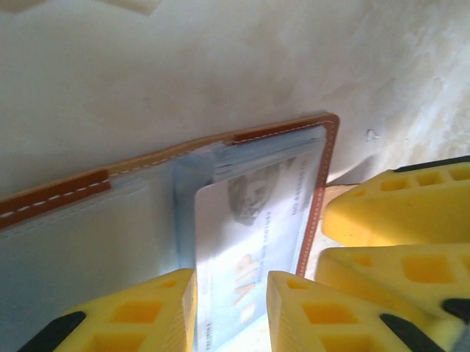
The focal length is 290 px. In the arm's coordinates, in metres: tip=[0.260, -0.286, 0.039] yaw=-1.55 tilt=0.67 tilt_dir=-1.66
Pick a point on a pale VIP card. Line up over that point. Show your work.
Pale VIP card: at (250, 214)
Spot straight below the gripper: (216, 266)
Offset right in the picture ≈ 0.014 m
Offset up in the picture ≈ 0.017 m
Picture right, in the arm's axes = (cos(yaw), sin(yaw)) = (cos(-1.55), sin(-1.55)) = (0.021, -1.000)
Picture up, in the arm's axes = (-sin(yaw), cos(yaw)) = (1.000, 0.021)
Move = offset right × picture right + offset up × picture up = 0.014 × (0.021, -1.000) + 0.017 × (1.000, 0.021) = (0.017, -0.014) m
Target = tip + move = (0.260, -0.286) + (0.017, -0.014) = (0.277, -0.300) m
Length of the move = √(0.017² + (-0.014)²) = 0.022 m
Lined up before the move (within 0.02 m)? 0.022 ≥ 0.02, so no
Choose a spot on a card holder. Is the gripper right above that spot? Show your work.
Card holder: at (85, 236)
Spot straight below the gripper: (216, 266)
Offset right in the picture ≈ -0.035 m
Offset up in the picture ≈ 0.024 m
Picture right, in the arm's axes = (cos(yaw), sin(yaw)) = (cos(-1.55), sin(-1.55)) = (0.021, -1.000)
Picture up, in the arm's axes = (-sin(yaw), cos(yaw)) = (1.000, 0.021)
Move = offset right × picture right + offset up × picture up = -0.035 × (0.021, -1.000) + 0.024 × (1.000, 0.021) = (0.023, 0.036) m
Target = tip + move = (0.260, -0.286) + (0.023, 0.036) = (0.283, -0.250) m
Length of the move = √(0.023² + 0.036²) = 0.043 m
Lined up (within 0.02 m)? 0.043 ≥ 0.02, so no
